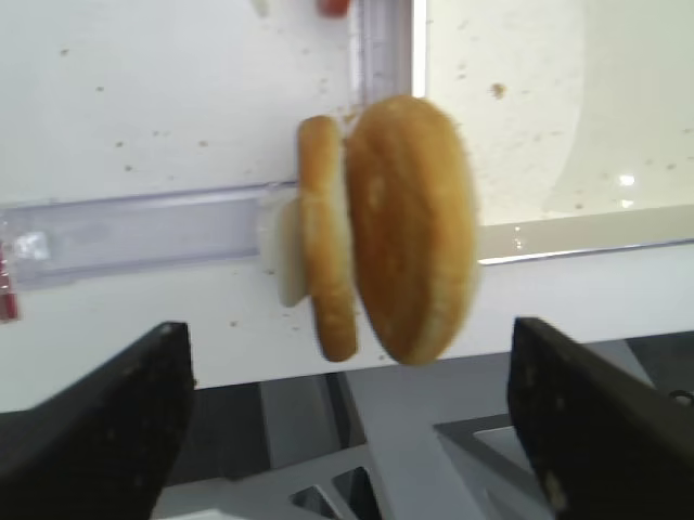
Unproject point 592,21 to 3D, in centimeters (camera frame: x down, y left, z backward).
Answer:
(-9.2, -10.4, -22.9)

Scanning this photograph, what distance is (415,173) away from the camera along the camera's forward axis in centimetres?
15.5

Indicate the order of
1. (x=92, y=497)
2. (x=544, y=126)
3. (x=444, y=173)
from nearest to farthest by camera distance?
(x=92, y=497) → (x=444, y=173) → (x=544, y=126)

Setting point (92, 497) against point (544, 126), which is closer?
point (92, 497)

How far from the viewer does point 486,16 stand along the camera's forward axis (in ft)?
0.735

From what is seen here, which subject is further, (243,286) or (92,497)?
(243,286)

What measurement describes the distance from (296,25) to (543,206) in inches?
5.47

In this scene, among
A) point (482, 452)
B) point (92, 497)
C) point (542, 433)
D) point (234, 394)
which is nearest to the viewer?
point (92, 497)

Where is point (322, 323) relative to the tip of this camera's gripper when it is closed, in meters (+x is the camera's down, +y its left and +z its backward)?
(-0.001, 0.009, -0.039)

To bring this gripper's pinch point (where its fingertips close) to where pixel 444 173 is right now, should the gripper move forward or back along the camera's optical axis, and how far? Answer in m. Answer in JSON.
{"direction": "forward", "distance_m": 0.028}

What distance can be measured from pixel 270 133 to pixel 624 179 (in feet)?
0.545

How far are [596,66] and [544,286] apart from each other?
0.106 m

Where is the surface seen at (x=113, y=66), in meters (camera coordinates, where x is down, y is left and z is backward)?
(-0.068, 0.095, -0.216)

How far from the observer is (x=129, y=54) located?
216 mm

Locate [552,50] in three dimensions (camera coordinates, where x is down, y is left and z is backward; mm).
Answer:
(-80, -88, -231)

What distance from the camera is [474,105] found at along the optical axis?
23.5 centimetres

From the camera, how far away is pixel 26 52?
0.211 m

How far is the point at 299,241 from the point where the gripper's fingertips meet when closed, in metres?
0.062

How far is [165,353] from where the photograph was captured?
0.106 meters

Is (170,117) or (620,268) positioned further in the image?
(620,268)

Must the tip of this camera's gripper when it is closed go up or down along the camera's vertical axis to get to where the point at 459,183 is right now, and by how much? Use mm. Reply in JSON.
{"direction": "up", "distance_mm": 42}

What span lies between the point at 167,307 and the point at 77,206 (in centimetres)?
5.9

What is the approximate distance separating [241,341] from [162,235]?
6.4 cm

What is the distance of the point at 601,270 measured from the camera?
0.880ft

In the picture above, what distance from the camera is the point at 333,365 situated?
0.267 m

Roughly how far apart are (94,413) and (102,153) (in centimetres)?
17.1

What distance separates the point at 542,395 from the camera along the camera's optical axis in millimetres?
104
